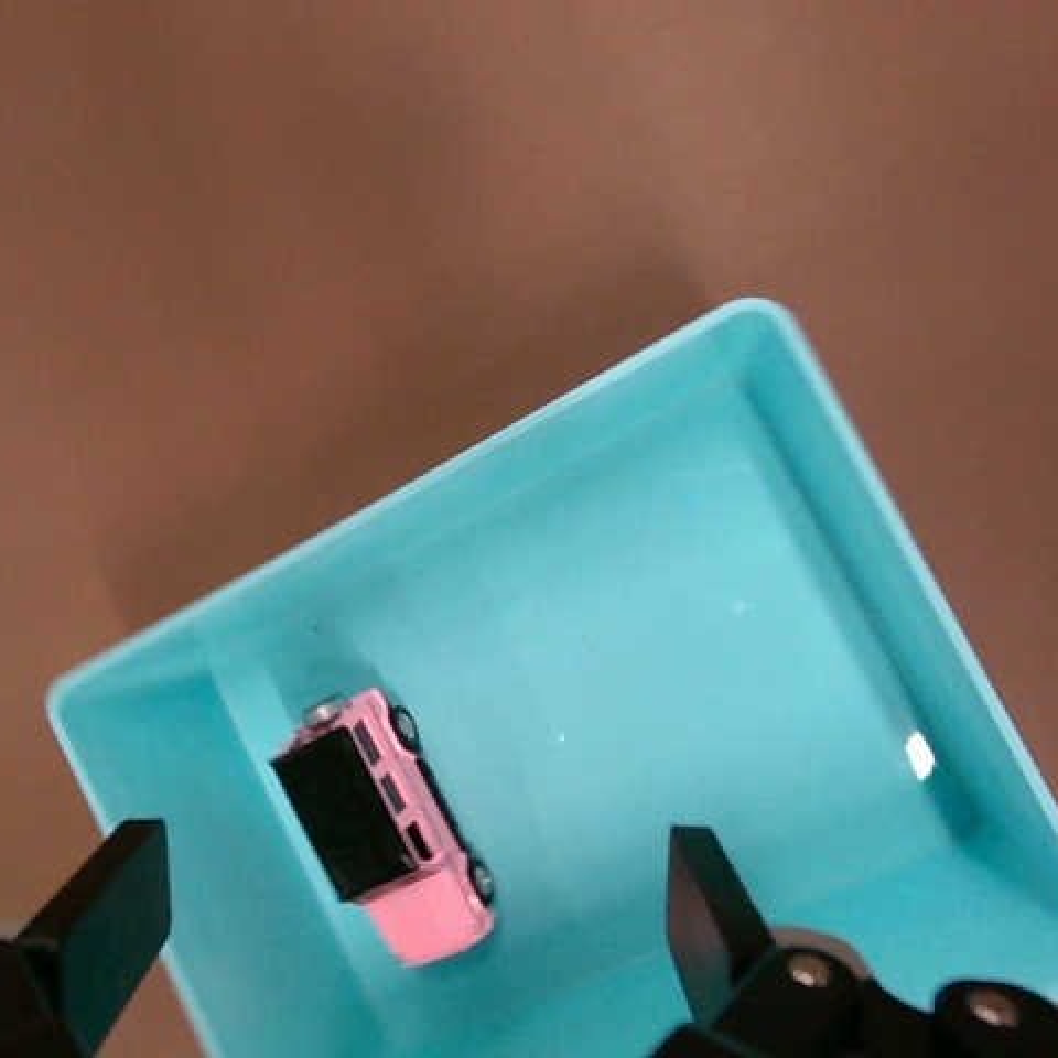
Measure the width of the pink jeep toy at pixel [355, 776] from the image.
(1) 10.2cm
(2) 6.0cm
2
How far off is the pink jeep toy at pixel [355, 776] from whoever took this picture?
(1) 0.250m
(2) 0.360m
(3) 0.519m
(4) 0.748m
2
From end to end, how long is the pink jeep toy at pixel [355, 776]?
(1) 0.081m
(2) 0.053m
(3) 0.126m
3
